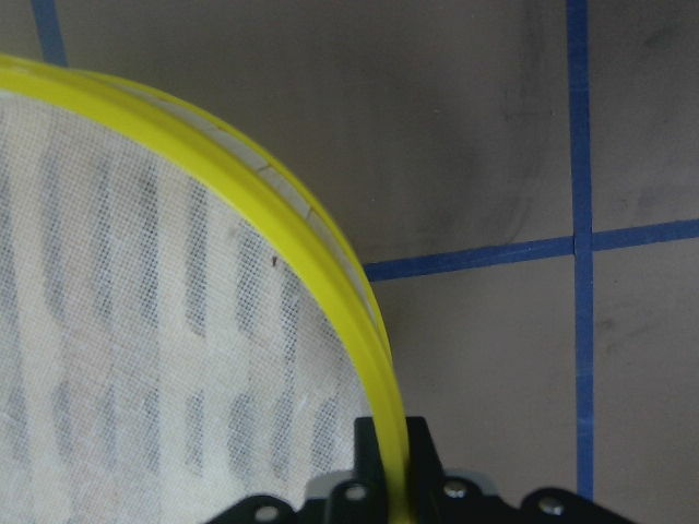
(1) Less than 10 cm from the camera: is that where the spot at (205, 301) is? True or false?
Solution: False
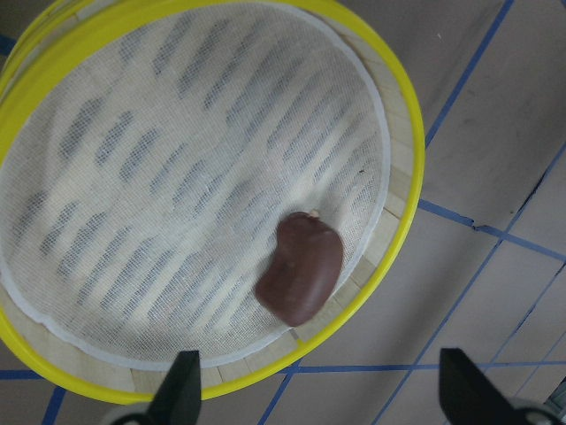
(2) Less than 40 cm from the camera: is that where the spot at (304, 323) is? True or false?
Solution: True
